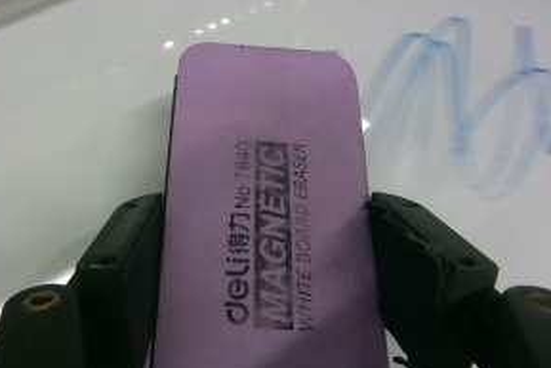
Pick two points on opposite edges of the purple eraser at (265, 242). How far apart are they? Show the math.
True span ≈ 4.4 cm
Edges: (164, 242), (370, 242)
Apparent span = 370 - 164 = 206 px
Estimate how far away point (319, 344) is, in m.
0.081
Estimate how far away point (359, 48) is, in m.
0.157
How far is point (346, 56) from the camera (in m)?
0.156
